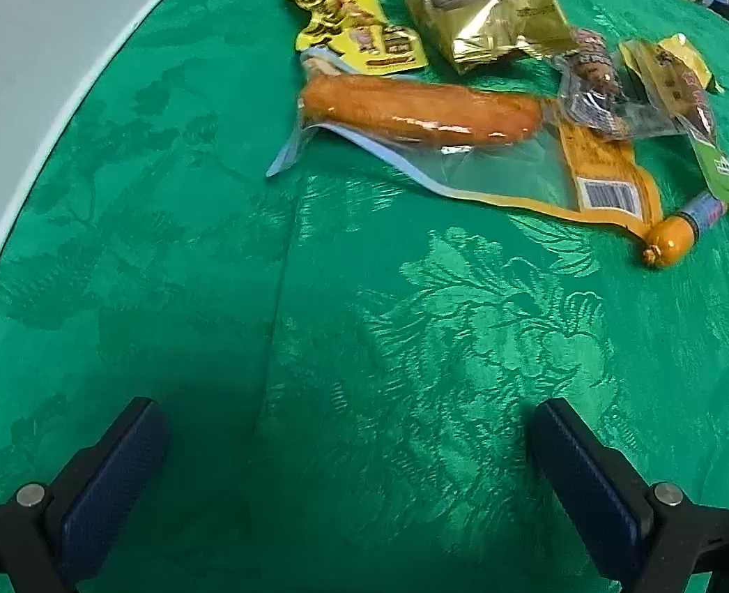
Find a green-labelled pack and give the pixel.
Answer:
(711, 139)

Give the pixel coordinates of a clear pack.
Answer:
(421,115)

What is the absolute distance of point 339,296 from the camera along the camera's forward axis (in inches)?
5.61

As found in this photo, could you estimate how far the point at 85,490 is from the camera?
67mm

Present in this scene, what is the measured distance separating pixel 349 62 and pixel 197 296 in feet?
0.498

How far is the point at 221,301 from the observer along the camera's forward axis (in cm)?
13.9

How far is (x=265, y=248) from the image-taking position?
0.493 feet

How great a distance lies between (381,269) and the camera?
0.486ft

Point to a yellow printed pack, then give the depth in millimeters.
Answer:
(352,21), 220 millimeters

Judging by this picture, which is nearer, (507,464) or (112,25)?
(507,464)

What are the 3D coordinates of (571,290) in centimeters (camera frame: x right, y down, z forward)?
(7.6, -0.2, 14.7)

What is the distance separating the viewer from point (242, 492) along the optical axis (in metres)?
0.110

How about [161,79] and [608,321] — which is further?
[161,79]

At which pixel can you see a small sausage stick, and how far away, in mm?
(683, 230), 145 mm

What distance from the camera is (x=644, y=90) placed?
18.8 cm

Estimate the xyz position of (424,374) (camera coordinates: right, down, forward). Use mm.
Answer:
(18, 24, 131)

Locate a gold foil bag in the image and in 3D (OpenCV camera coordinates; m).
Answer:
(488,7), at (0.068, -0.151, 0.185)

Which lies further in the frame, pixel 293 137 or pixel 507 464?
pixel 293 137

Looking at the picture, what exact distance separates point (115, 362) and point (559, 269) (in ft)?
0.529

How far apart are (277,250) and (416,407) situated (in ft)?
0.236

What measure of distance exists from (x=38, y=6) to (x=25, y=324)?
0.556 feet

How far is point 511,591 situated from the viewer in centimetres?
9.8
